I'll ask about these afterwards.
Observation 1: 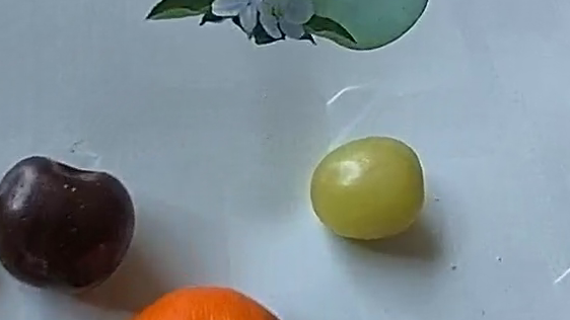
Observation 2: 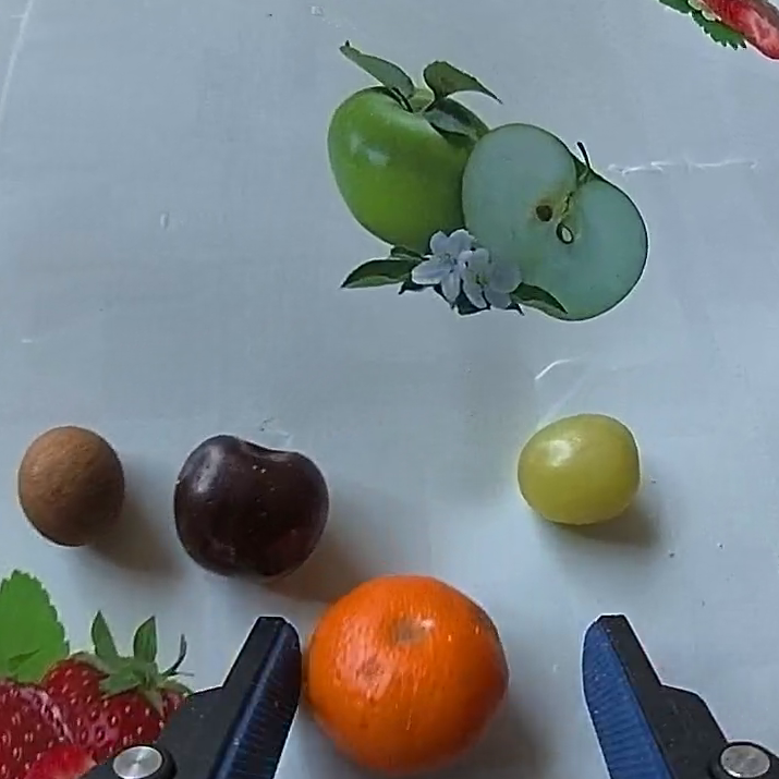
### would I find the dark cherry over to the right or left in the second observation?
Left.

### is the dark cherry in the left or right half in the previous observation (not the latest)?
Left.

